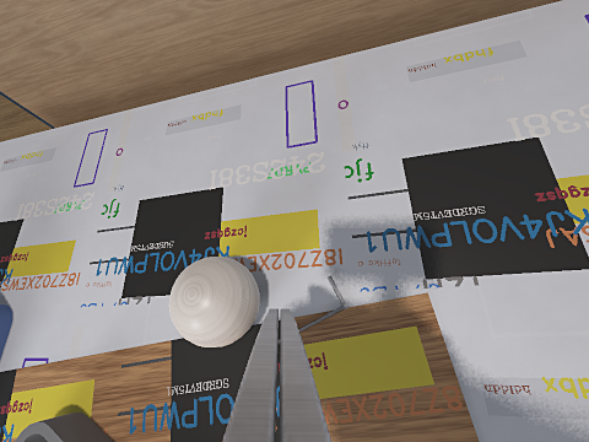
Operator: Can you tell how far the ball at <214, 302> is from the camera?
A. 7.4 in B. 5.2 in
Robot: A
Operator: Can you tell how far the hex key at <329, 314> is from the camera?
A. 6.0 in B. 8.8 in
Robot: B
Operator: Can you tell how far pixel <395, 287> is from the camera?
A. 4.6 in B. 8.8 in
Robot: B
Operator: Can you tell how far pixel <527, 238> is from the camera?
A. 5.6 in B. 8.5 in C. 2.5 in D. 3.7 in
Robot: B
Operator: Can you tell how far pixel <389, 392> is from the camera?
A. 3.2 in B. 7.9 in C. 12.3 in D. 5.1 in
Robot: B
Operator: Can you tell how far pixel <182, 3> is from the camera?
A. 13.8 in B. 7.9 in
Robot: A
